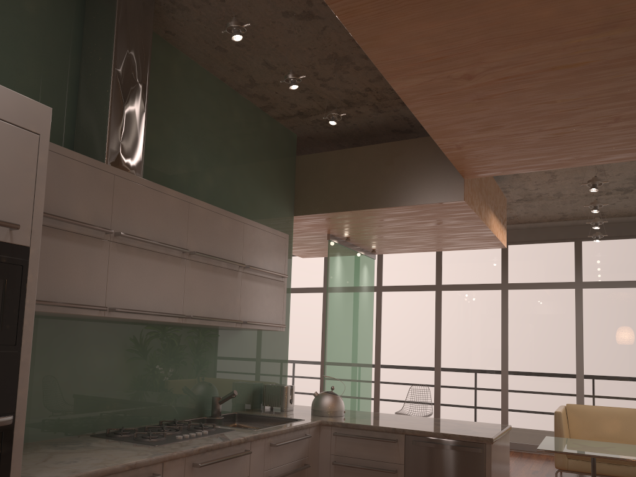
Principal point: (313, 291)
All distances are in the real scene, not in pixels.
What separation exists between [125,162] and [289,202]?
7.36 feet

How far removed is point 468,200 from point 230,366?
2334 mm

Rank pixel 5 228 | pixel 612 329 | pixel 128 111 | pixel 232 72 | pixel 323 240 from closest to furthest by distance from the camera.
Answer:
pixel 5 228 < pixel 128 111 < pixel 232 72 < pixel 323 240 < pixel 612 329

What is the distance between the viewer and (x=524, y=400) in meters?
8.08

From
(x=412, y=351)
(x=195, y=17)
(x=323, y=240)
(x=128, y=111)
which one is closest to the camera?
(x=128, y=111)

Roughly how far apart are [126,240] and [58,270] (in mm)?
429

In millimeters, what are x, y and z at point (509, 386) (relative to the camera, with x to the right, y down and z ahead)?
(2924, 1419, 8199)

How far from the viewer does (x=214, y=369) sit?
4.01 meters

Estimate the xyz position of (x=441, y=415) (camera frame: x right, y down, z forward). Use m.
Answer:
(2.00, 1.94, 8.62)

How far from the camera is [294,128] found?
16.5ft

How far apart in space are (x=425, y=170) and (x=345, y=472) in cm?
247

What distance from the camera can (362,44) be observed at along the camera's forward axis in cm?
249

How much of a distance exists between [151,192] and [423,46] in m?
1.56

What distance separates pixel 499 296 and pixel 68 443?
7.02 m

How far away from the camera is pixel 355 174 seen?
483 cm

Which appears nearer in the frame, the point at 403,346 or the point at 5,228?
the point at 5,228

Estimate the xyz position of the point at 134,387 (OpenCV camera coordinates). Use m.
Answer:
(-1.09, 0.58, 3.33)

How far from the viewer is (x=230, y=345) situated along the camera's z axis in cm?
419

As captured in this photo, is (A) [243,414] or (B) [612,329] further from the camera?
(B) [612,329]

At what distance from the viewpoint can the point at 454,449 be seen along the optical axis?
347 centimetres

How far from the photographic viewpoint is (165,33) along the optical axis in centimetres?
354

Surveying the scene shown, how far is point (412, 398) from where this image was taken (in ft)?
28.2

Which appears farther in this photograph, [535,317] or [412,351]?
[412,351]
